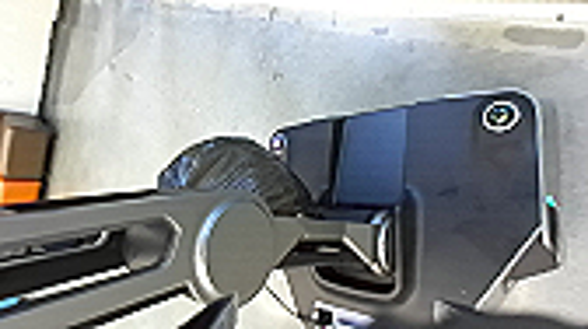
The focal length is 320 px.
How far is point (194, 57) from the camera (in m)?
1.645
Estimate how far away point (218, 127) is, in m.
1.476
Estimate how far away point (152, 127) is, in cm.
190.1
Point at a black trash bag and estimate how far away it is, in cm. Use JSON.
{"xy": [229, 162], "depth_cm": 57.1}
